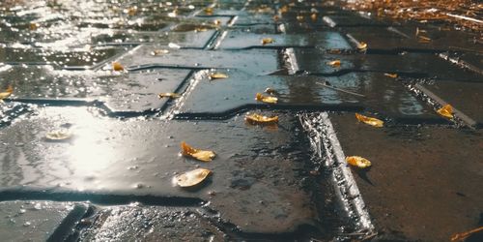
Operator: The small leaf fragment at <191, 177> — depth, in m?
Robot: 0.325 m
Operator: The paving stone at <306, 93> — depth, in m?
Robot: 0.460 m
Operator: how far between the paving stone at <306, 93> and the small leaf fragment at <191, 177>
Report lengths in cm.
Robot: 16.5 cm
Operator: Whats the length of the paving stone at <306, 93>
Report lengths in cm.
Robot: 19.0 cm
